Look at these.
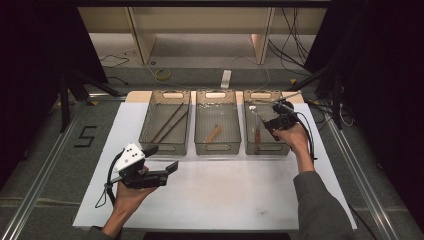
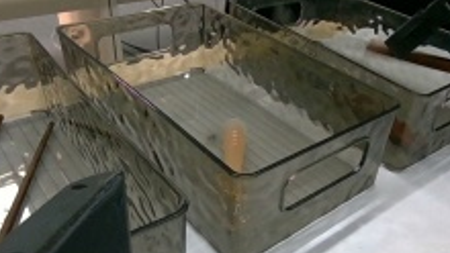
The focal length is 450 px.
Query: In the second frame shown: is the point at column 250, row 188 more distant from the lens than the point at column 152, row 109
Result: Nope
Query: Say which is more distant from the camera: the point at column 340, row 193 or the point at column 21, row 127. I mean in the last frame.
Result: The point at column 21, row 127
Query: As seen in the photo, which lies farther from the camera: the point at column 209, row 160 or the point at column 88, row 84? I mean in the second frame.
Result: The point at column 88, row 84
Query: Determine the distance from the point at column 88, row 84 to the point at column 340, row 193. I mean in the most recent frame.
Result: 22.6 centimeters
